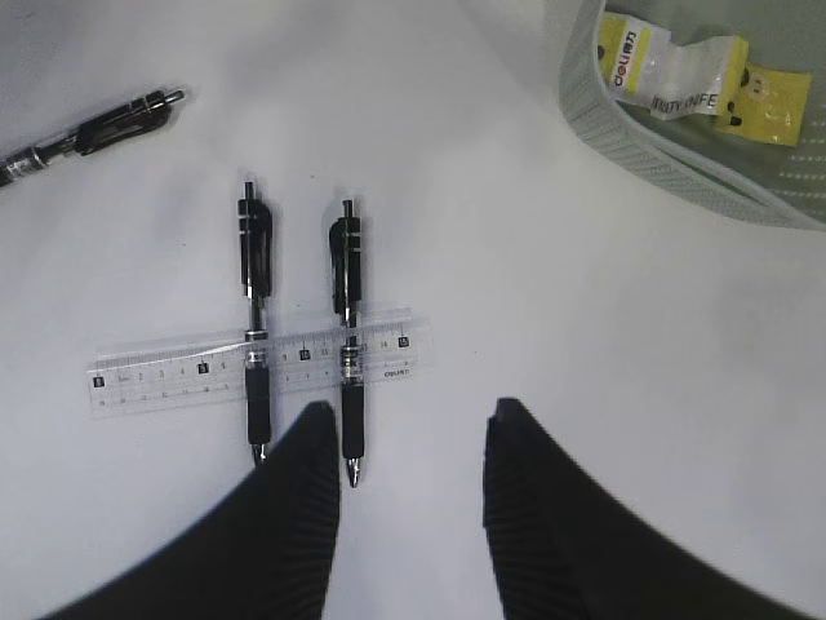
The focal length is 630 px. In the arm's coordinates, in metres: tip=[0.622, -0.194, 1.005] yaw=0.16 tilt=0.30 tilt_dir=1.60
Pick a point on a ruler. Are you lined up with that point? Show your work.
Ruler: at (194, 373)
Going straight down, the gripper lands at: (384, 280)
Error right in the image ≈ -0.096 m
Error up in the image ≈ -0.045 m
Image right, in the arm's axes = (cos(yaw), sin(yaw)) = (cos(0.16), sin(0.16)) = (0.987, 0.159)
Image up, in the arm's axes = (-sin(yaw), cos(yaw)) = (-0.159, 0.987)
Move = error right * image right + error up * image up = -0.096 * (0.987, 0.159) + (-0.045) * (-0.159, 0.987) = (-0.088, -0.060) m
Target = tip + move = (0.622, -0.194) + (-0.088, -0.060) = (0.534, -0.254) m
Distance to move = sqrt((-0.088)^2 + (-0.060)^2) = 0.107 m
Lined up (within 0.02 m)? 0.107 >= 0.02, so no
